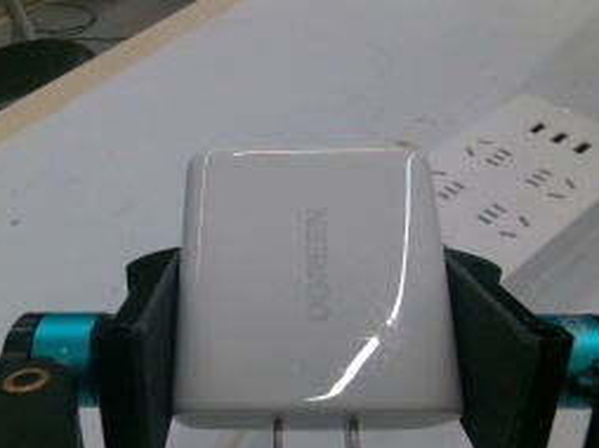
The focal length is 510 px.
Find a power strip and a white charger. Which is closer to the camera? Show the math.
Power strip: at (538, 170), depth ≈ 28.0 cm
White charger: at (319, 347), depth ≈ 9.0 cm
Comparison: 9.0 < 28.0
Answer: white charger
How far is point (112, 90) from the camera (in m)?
0.439
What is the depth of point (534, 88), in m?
0.389
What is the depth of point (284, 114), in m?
0.392
